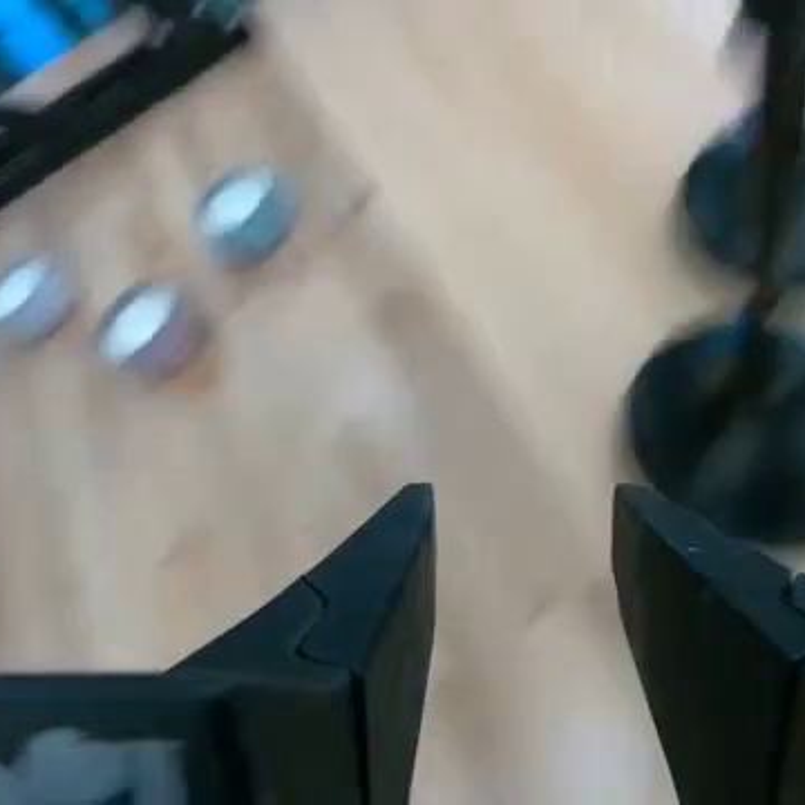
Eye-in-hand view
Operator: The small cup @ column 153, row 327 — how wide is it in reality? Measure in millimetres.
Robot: Approx. 61 mm.
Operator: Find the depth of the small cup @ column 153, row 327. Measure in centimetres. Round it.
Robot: Approx. 46 cm.
